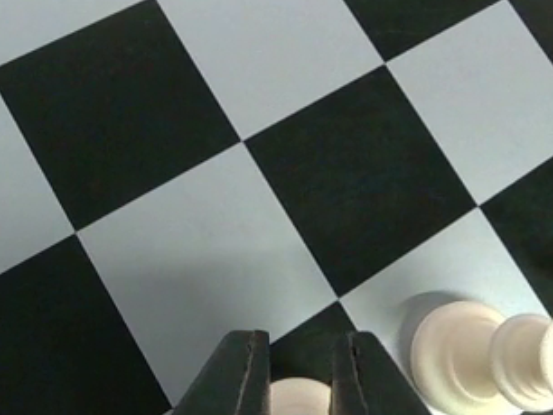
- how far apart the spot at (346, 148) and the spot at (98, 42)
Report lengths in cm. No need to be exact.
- That's roughly 5 cm.
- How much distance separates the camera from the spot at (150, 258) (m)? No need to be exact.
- Its depth is about 0.12 m.
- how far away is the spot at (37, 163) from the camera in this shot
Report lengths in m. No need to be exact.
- 0.12 m or so.
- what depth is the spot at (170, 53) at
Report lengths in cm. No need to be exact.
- It's 12 cm away.
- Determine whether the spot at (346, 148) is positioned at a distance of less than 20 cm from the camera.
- yes
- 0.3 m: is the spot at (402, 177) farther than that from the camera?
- no
